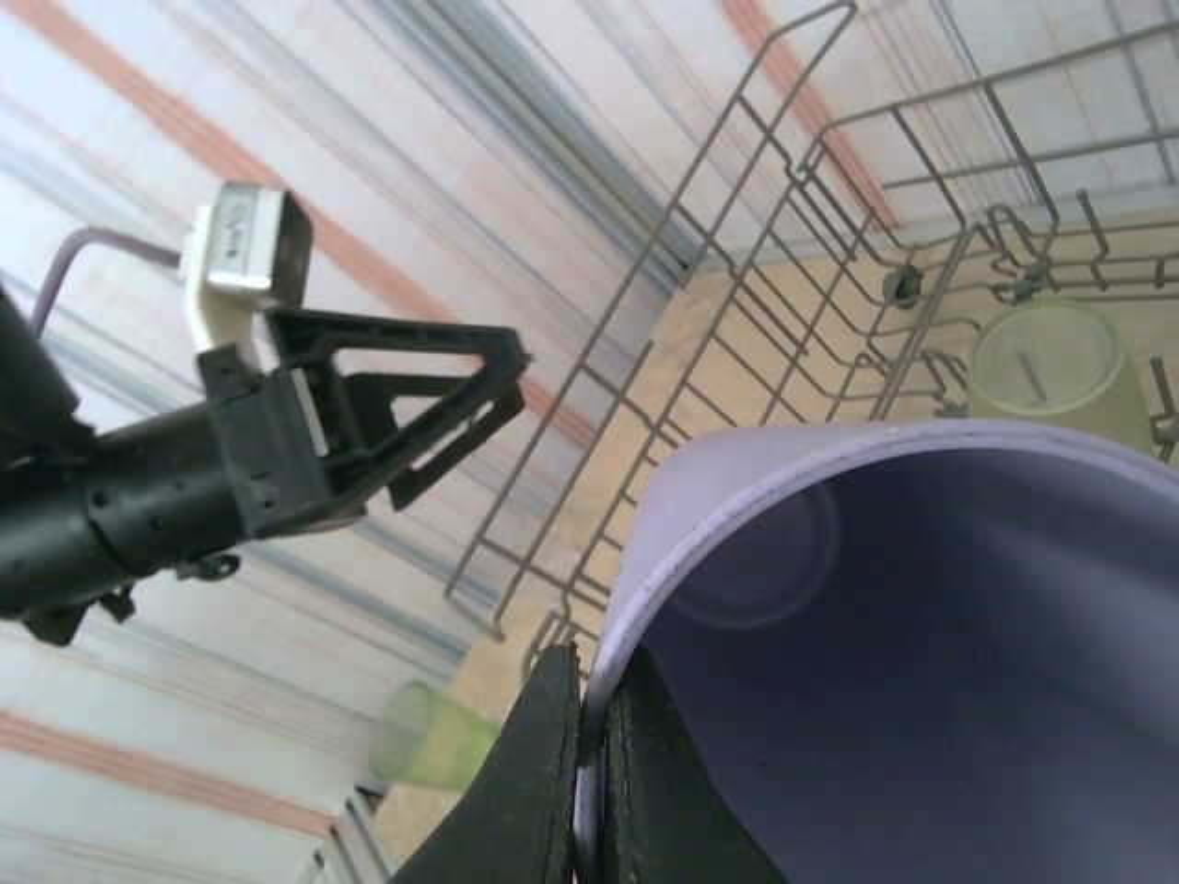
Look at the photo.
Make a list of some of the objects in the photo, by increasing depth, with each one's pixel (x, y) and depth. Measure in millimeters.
- green plastic cup: [1062, 363], 307 mm
- metal dish rack: [822, 310], 575 mm
- green plastic cup: [424, 737], 609 mm

